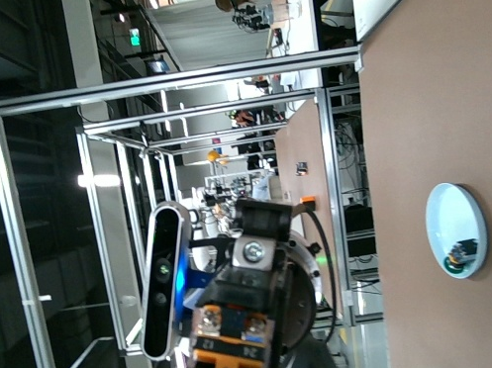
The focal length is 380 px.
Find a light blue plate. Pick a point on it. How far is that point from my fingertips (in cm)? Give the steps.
Where the fingertips would meet: pixel (213, 354), depth: about 16.4 cm
Light blue plate: pixel (455, 219), depth: about 74.4 cm
Ahead = object depth - fingertip depth = 74.4 - 16.4 = 58.0 cm
Right of the fingertips: about 43.5 cm
Down from the fingertips: about -5.2 cm
Straight-line distance = sqrt(ahead^2 + right^2 + down^2) = sqrt(58.0^2 + 43.5^2 + (-5.2)^2) = 72.7 cm
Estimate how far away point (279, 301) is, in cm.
20.8
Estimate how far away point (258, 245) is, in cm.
21.2
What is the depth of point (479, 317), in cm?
71.9
